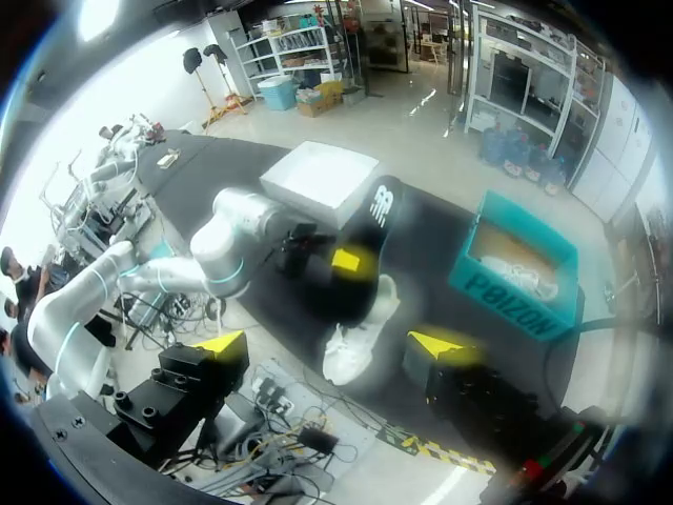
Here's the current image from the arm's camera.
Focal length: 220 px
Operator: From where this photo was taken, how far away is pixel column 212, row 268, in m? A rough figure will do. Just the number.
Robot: 0.40
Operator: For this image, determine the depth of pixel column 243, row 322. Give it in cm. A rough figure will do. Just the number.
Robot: 144
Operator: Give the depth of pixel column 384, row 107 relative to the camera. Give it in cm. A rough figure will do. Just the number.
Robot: 272
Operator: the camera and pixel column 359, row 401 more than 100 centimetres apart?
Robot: No
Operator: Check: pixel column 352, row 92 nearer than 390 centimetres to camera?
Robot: Yes
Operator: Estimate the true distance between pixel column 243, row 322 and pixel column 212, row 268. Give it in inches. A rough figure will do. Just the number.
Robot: 47
